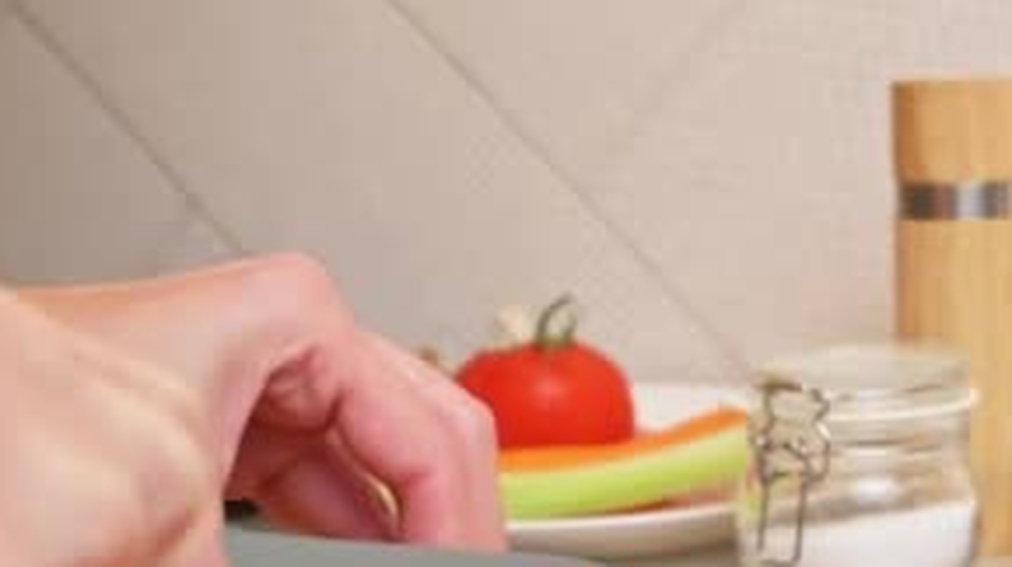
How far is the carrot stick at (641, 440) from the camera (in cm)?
108.2
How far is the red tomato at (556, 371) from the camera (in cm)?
114.5
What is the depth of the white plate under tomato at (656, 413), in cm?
102.5
